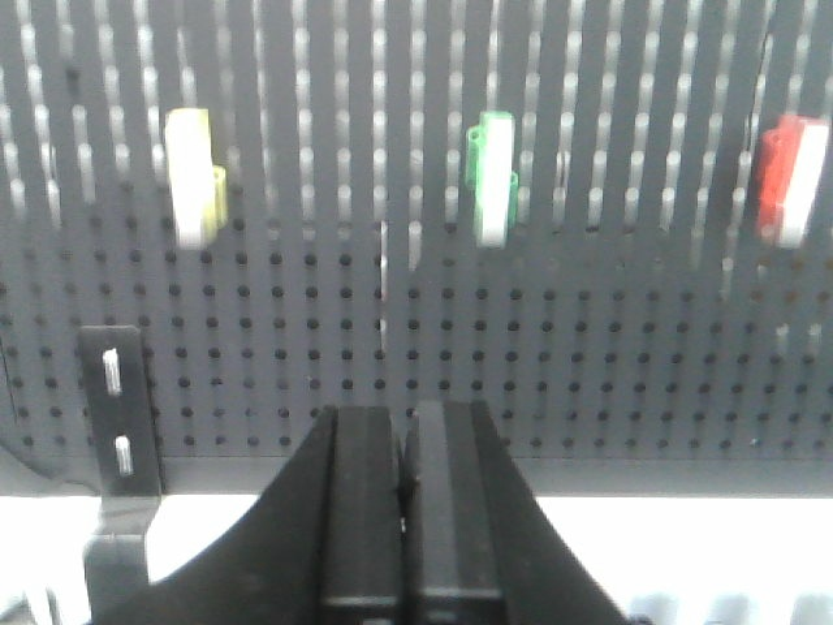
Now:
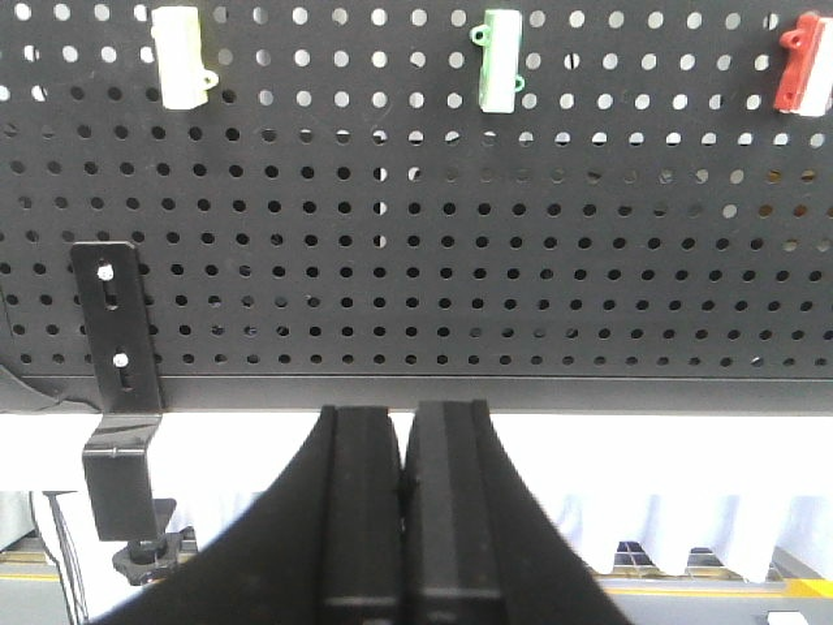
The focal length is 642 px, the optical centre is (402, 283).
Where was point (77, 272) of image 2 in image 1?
[82, 356]
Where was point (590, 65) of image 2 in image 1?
[580, 162]
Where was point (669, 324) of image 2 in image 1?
[667, 407]
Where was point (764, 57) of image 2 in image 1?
[747, 153]
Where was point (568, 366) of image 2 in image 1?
[567, 448]
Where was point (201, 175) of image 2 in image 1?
[207, 262]
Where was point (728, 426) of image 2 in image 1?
[729, 509]
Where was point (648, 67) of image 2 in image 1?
[636, 163]
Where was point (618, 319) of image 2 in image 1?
[616, 401]
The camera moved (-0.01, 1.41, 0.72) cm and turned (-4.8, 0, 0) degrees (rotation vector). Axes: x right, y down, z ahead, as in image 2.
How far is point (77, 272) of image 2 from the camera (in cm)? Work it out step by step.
Match in image 1: (82, 356)
Lens distortion: small
Corrected for the turn = (82, 356) rotated by (4.8, 0, 0) degrees = (84, 302)
Disparity in y = 302 - 272 = 30 px
Pixels from centre = 302 - 283 = 19 px
Depth = (focal length × move down - pixels from centre × move ahead) / disparity = (642 × 1.41 - 19 × 0.72) / 30 = (905.22 - 13.68) / 30 = 891.54 / 30 = 29.7 cm
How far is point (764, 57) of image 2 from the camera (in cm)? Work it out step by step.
Match in image 1: (747, 153)
Lens distortion: small
Corrected for the turn = (747, 153) rotated by (4.8, 0, 0) degrees = (754, 96)
Disparity in y = 96 - 57 = 39 px
Pixels from centre = 96 - 283 = -187 px
Depth = (focal length × move down - pixels from centre × move ahead) / disparity = (642 × 1.41 - (-187) × 0.72) / 39 = (905.22 - (-134.64)) / 39 = 1039.86 / 39 = 26.7 cm
